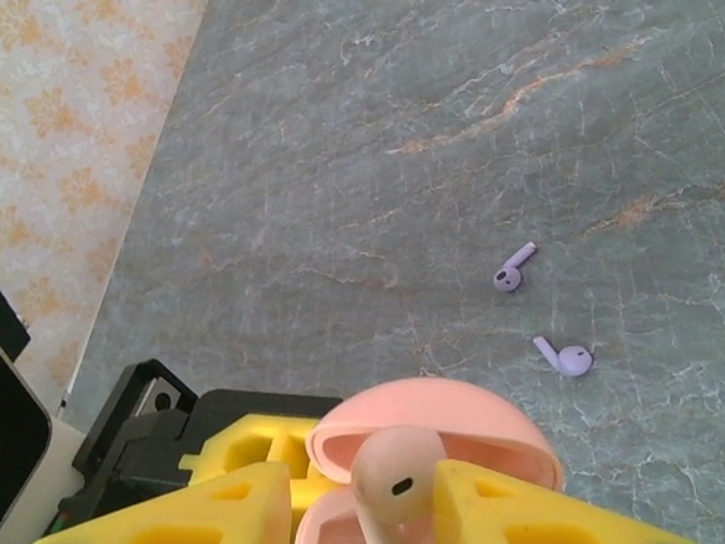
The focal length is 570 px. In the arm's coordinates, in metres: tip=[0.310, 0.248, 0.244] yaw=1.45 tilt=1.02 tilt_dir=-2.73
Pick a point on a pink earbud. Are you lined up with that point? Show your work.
Pink earbud: at (394, 462)
Going straight down, the gripper lands at: (362, 486)
Gap right in the picture ≈ 0.007 m
Gap up in the picture ≈ 0.004 m
Picture right, in the arm's axes = (cos(yaw), sin(yaw)) = (cos(1.45), sin(1.45)) = (0.121, 0.993)
Picture up, in the arm's axes = (-sin(yaw), cos(yaw)) = (-0.993, 0.121)
Move = gap right × picture right + gap up × picture up = 0.007 × (0.121, 0.993) + 0.004 × (-0.993, 0.121) = (-0.003, 0.007) m
Target = tip + move = (0.310, 0.248) + (-0.003, 0.007) = (0.307, 0.255) m
Length of the move = √((-0.003)² + 0.007²) = 0.008 m
Lined up (within 0.02 m)? 0.008 < 0.02, so yes
